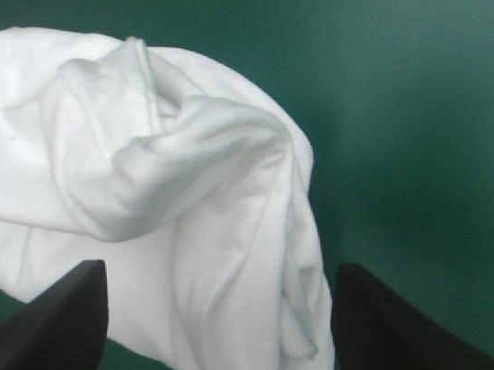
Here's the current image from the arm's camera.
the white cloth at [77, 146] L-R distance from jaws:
Left by 43 millimetres
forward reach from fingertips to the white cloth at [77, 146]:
26 millimetres
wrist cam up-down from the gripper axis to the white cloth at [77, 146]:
Up by 34 millimetres
